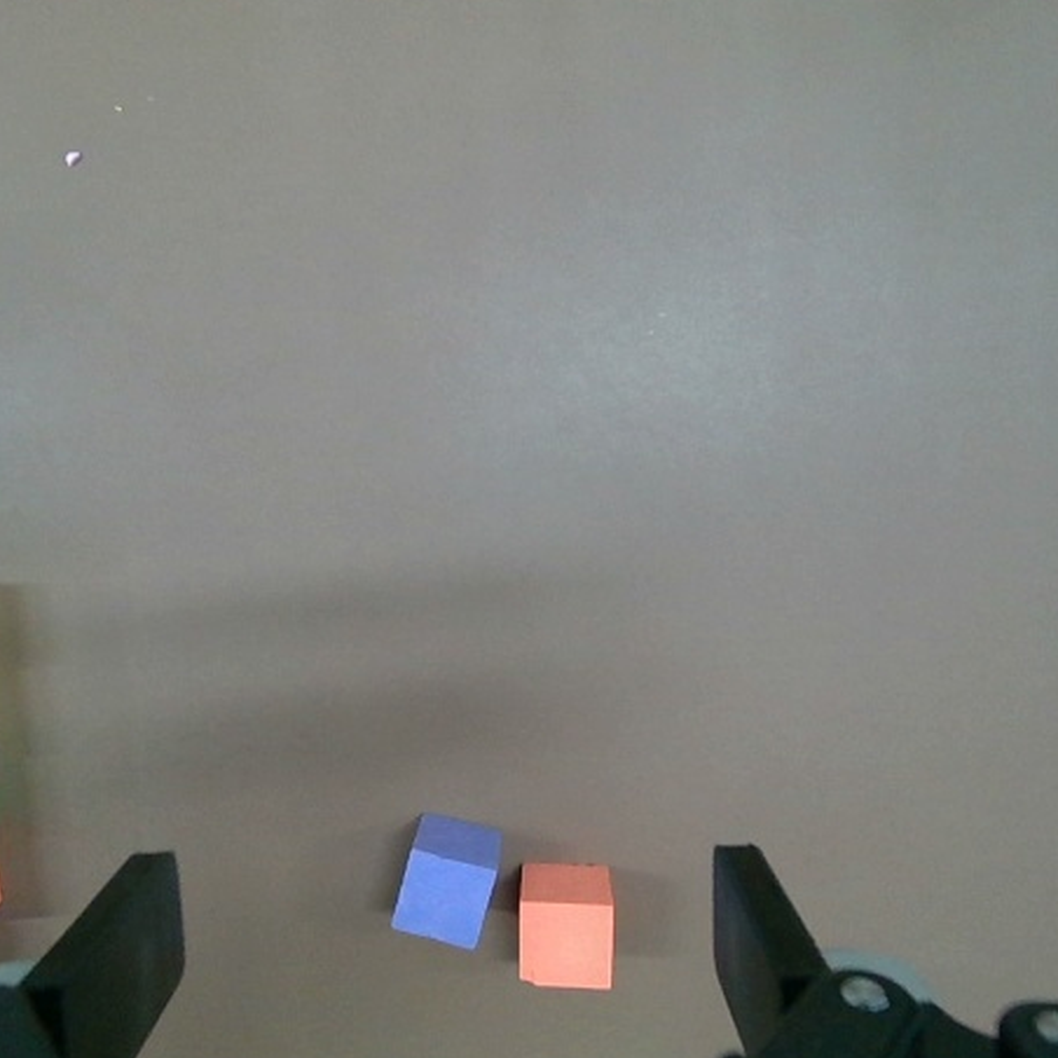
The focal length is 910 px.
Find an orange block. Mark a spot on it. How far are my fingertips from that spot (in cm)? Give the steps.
Where the fingertips would meet: at (448, 860), depth ≈ 16.4 cm
Orange block: at (562, 900), depth ≈ 60.3 cm
Forward = object depth - fingertip depth = 60.3 - 16.4 = 43.9 cm
Right of the fingertips ≈ 4.7 cm
Down from the fingertips ≈ 18.7 cm
Total distance = √(forward² + right² + down²) = √(43.9² + 4.7² + 18.7²) = 47.9 cm
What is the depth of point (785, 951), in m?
0.116
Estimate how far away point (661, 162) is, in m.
0.603
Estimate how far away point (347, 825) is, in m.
0.652
